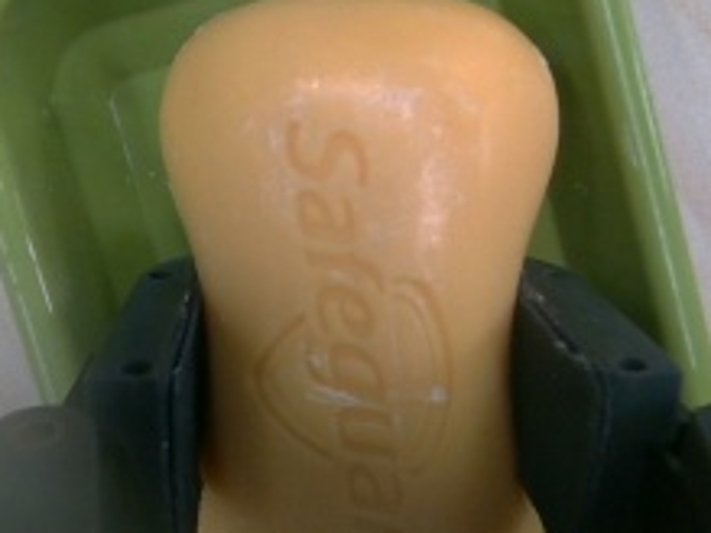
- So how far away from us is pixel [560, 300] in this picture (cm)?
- It's about 8.7 cm away.
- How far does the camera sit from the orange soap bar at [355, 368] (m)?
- 0.077 m, roughly.
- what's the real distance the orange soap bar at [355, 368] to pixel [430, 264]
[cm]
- About 1.4 cm.
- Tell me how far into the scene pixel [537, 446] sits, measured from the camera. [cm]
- Looks like 8.3 cm.
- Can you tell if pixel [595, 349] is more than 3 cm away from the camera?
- Yes
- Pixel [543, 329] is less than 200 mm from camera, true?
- Yes
